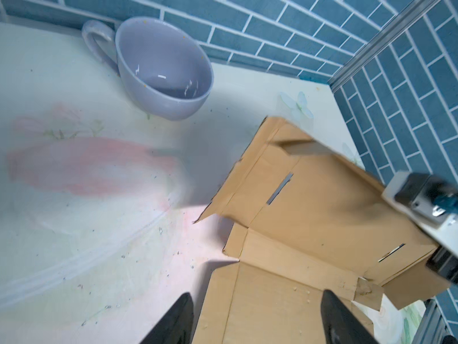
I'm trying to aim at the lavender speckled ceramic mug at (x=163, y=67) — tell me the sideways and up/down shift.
left by 5.6 inches, then up by 4.3 inches

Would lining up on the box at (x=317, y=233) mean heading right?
yes

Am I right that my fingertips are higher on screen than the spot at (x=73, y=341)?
yes

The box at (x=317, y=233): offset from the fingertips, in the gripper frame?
right by 4.1 inches, then down by 4.5 inches, then forward by 7.4 inches

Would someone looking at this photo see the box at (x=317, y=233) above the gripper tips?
yes

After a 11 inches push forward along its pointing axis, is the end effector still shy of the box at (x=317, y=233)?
no

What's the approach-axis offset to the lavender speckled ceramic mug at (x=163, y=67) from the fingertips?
around 11.4 inches

